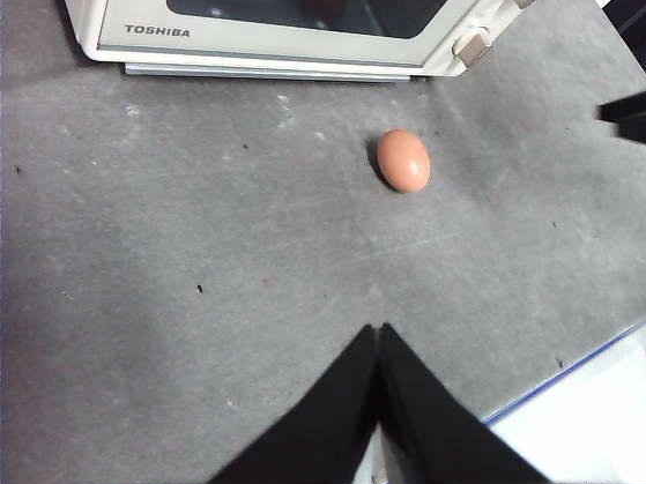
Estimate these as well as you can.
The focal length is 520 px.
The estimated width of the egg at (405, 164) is 2 inches.
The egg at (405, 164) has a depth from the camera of 18 inches.
